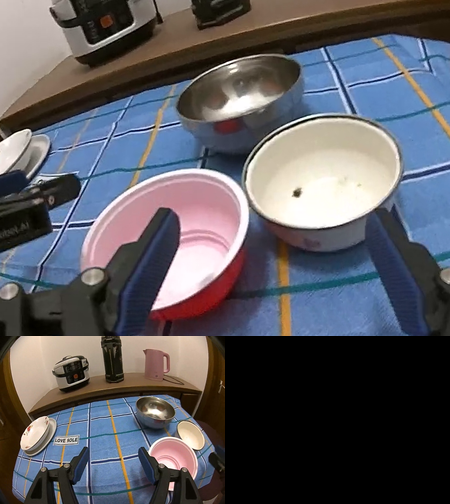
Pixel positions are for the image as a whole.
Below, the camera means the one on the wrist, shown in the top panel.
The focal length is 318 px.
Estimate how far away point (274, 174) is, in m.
0.24
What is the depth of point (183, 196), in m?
0.23
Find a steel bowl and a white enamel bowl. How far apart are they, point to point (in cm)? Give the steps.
Steel bowl: at (241, 93), depth ≈ 34.7 cm
White enamel bowl: at (324, 176), depth ≈ 25.3 cm
Offset in the image plane ≈ 10.8 cm
Depth offset = 34.7 - 25.3 = 9.4 cm
Straight-line distance = √(offset in the image plane² + depth offset²) = √(10.8² + 9.4²) = 14.3 cm
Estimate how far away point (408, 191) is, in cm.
21.8
